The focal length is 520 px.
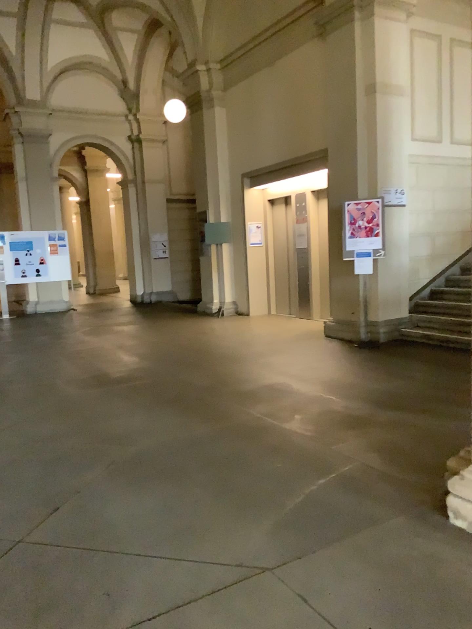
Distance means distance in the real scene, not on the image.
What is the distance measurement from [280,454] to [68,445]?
4.70 feet

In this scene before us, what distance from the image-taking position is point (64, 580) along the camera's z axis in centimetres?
205

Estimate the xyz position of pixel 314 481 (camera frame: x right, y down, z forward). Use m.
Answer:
(0.43, 0.93, 2.80)

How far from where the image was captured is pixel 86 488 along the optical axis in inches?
111

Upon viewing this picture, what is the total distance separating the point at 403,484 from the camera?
8.87 feet

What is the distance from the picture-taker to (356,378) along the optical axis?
4.79 meters

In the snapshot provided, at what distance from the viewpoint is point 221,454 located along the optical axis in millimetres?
3232

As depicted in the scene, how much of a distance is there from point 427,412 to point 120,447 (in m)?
2.17

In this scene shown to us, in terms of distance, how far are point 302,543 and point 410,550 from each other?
44 cm

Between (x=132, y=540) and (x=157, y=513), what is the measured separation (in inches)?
9.5

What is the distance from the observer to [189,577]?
6.69 ft

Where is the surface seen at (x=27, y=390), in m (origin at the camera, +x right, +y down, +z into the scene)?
(-1.95, 0.78, 4.91)

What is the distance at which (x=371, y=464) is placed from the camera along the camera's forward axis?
297 cm

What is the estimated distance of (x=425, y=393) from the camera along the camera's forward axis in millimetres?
4223

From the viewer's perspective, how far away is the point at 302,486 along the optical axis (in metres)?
2.75

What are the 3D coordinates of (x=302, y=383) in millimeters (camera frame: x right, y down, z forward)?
(611, 686, 4730)

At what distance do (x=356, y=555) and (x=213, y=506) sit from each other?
763 millimetres
